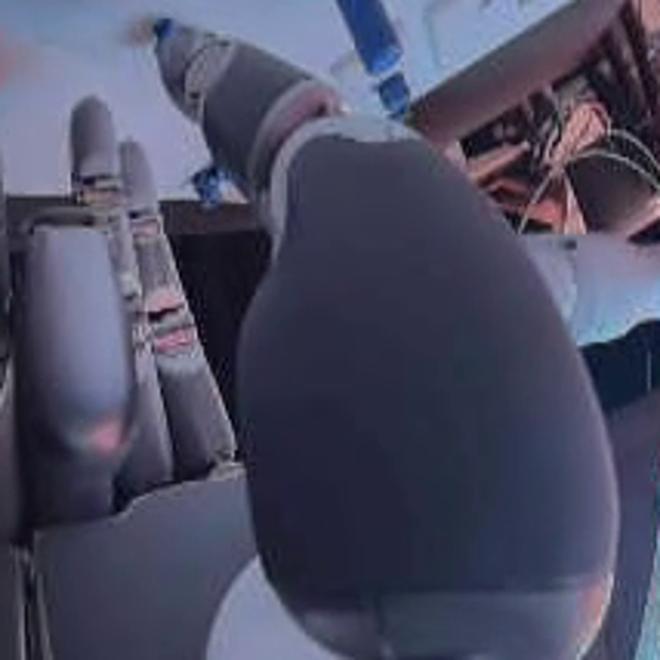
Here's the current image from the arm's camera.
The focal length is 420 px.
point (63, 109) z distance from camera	13.9cm
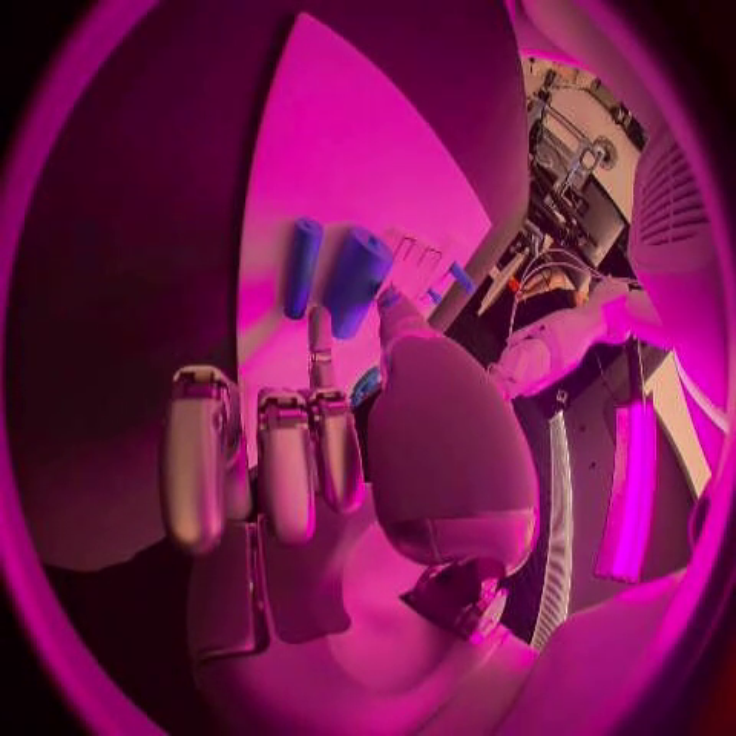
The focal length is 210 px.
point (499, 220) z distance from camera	30.8cm
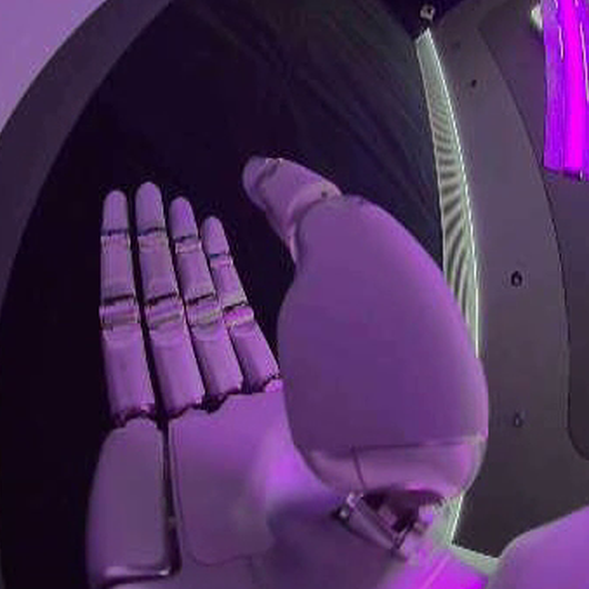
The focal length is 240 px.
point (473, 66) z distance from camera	123.9cm
